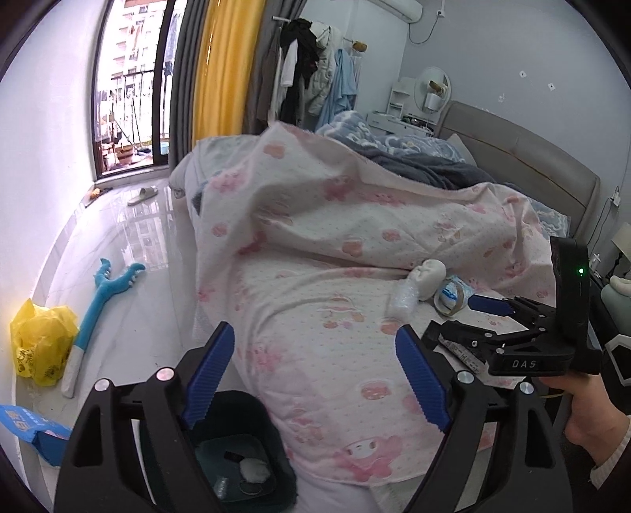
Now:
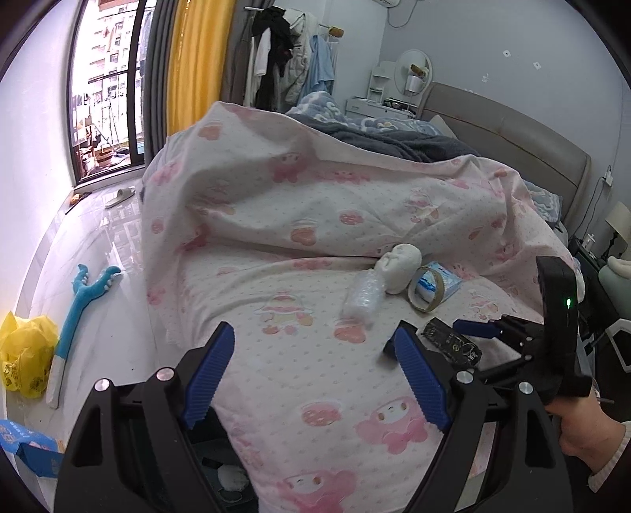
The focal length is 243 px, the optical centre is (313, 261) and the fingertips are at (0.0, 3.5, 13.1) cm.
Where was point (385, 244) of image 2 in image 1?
[417, 258]
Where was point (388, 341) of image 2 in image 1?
[422, 336]
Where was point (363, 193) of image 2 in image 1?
[401, 215]
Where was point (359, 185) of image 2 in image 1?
[397, 207]
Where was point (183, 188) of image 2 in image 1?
[251, 198]
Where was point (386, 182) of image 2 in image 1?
[419, 206]
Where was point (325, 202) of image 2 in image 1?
[371, 221]
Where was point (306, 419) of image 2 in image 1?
[364, 394]
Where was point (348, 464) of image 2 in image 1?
[396, 430]
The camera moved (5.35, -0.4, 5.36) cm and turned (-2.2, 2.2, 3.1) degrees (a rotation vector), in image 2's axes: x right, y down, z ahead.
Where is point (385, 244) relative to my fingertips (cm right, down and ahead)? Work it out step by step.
Match in image 1: (417, 258)
Lens distortion: too large to triangulate
Depth by eye: about 30.8 cm
Right of the camera: about 9.4 cm
Down from the camera: about -2.3 cm
Offset = (right, down, depth) - fingertips = (9.4, -2.3, 30.8) - (0.0, 3.5, 13.1) = (9.4, -5.8, 17.7) cm
Between the fingers? no
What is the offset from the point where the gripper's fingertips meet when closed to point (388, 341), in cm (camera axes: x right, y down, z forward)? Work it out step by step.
Match in image 1: (422, 336)
Lens distortion: too large to triangulate
Depth by eye: about 20.2 cm
Right of the camera: about 6.7 cm
Down from the camera: about 7.2 cm
Offset = (right, down, depth) - fingertips = (6.7, 7.2, 20.2) - (0.0, 3.5, 13.1) = (6.7, 3.7, 7.1) cm
Between the fingers? no
